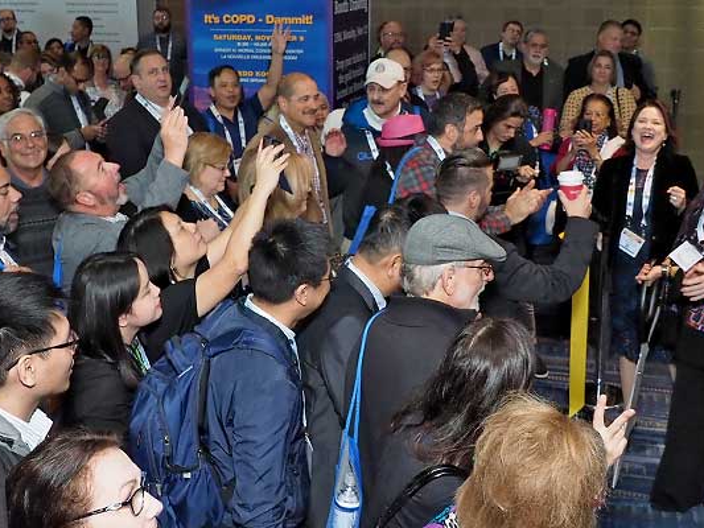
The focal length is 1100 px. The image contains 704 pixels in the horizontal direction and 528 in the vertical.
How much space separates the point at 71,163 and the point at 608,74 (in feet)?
16.2

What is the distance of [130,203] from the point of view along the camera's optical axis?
5.10 m

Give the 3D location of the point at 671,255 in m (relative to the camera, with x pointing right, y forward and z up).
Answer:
(1.27, 4.47, 0.03)

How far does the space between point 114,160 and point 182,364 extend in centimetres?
383

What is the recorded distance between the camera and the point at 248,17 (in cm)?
775

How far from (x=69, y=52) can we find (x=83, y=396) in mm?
8048

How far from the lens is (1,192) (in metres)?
3.77

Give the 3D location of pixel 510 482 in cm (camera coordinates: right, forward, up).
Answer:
(27, 193, -38)

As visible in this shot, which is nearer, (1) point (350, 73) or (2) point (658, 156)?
(2) point (658, 156)

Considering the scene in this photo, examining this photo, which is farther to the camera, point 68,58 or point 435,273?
point 68,58

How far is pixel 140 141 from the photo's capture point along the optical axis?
253 inches

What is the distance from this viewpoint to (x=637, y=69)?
382 inches

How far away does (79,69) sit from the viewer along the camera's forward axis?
962 centimetres

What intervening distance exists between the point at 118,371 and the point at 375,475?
0.81 m

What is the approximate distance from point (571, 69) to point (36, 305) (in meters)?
8.37

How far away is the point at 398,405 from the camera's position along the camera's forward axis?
280 cm

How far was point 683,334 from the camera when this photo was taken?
14.9ft

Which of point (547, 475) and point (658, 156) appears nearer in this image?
point (547, 475)

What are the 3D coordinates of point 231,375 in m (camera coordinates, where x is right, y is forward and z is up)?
(-0.31, 2.86, -0.29)

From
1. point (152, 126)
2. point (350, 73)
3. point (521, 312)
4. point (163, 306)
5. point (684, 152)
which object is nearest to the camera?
point (163, 306)

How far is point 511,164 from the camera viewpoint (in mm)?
5753

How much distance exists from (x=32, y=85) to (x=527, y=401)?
7476 millimetres

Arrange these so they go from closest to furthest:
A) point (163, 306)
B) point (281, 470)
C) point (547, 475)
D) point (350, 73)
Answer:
point (547, 475), point (281, 470), point (163, 306), point (350, 73)
